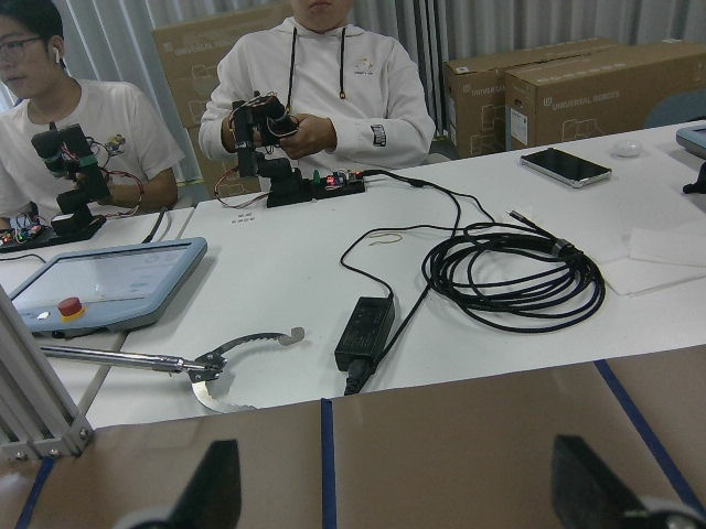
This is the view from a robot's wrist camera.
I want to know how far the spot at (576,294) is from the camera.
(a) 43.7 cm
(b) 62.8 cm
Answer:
(b) 62.8 cm
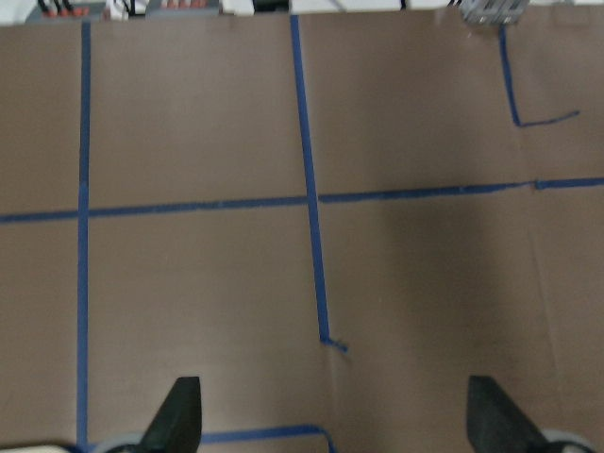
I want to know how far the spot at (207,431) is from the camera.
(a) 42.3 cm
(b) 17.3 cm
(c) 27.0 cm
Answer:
(a) 42.3 cm
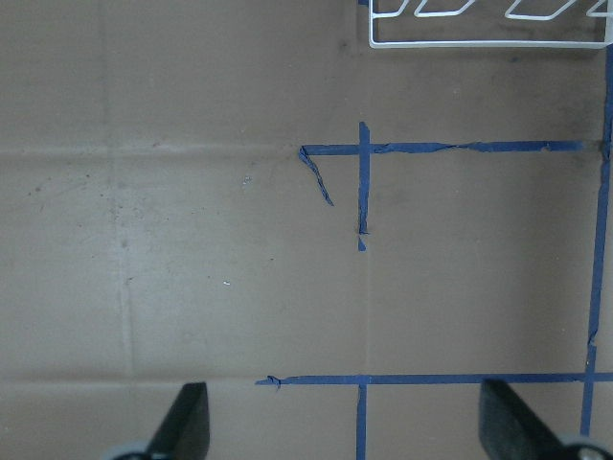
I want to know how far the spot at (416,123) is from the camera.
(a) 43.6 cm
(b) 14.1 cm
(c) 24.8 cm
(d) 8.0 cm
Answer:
(a) 43.6 cm
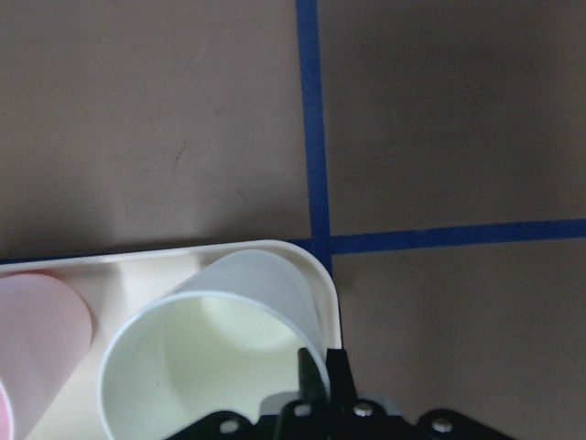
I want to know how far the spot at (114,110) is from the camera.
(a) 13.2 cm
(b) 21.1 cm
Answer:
(b) 21.1 cm
